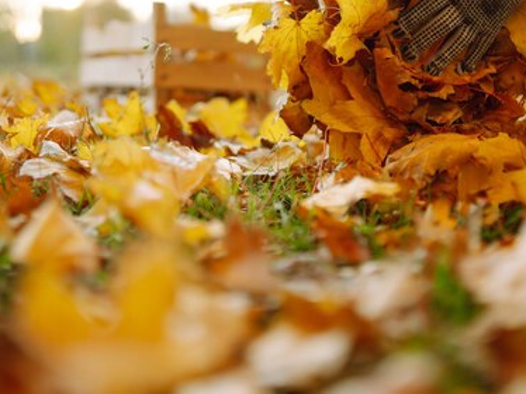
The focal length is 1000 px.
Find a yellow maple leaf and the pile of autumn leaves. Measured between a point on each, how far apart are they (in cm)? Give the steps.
Yellow maple leaf: pixel (432, 155), depth ≈ 115.1 cm
Pile of autumn leaves: pixel (395, 90), depth ≈ 122.2 cm
Difference in the image plane ≈ 8.2 cm
Depth difference = 122.2 - 115.1 = 7.1 cm
Straight-line distance = √(difference in the image plane² + depth difference²) = √(8.2² + 7.1²) = 10.8 cm
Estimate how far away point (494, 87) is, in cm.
126.8
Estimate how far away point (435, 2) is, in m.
1.199
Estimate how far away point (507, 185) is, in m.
1.093
